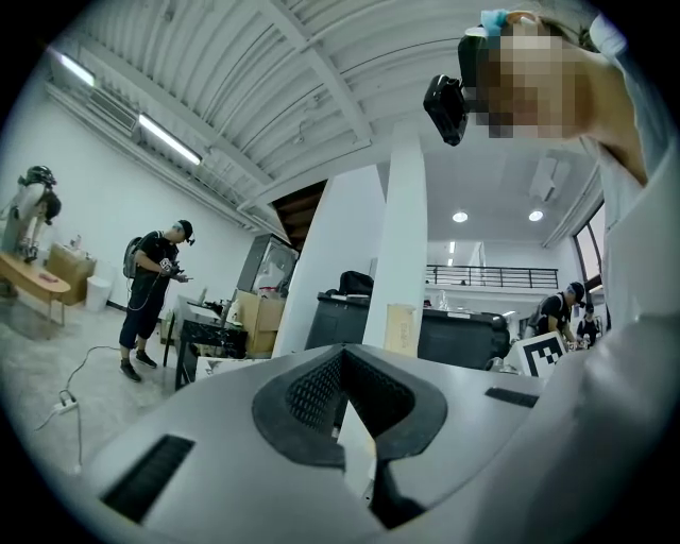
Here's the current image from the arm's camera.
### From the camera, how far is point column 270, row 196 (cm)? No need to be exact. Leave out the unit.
232

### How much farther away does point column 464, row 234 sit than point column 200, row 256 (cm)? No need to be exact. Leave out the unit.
283

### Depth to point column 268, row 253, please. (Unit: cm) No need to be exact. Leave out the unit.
205

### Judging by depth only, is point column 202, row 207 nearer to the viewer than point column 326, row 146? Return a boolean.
false

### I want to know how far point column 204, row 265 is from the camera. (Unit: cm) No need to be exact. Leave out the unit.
267

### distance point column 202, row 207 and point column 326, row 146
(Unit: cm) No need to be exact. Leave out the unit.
281

